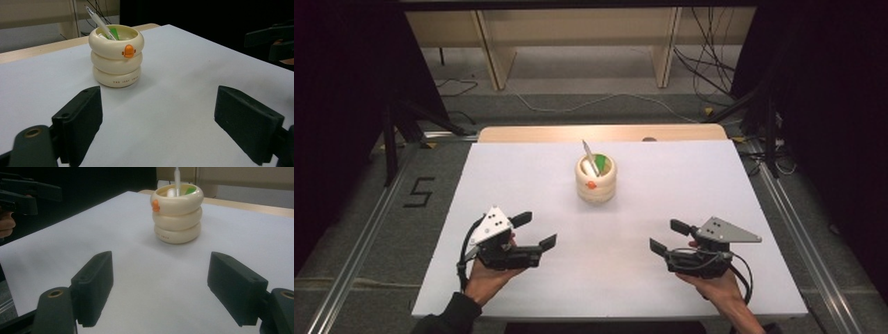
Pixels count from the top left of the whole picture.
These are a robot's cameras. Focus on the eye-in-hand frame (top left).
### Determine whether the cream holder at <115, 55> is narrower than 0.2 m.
Yes.

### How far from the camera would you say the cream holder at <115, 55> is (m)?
0.251 m, roughly.

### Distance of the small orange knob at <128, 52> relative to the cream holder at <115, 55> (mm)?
About 22 mm apart.

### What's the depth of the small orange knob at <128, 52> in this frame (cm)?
Roughly 24.9 cm.

